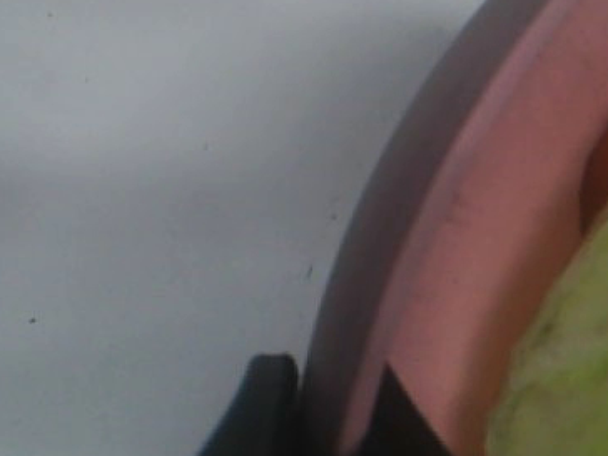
Which is farther away in this picture, the spot at (52, 70) or the spot at (436, 453)? Answer: I think the spot at (52, 70).
Find the distance between the spot at (381, 34) and the camera. Roughly is fine. Answer: About 29 centimetres.
Need depth of the spot at (438, 283) from the camera. Roughly is fine. Answer: Looks like 13 centimetres.
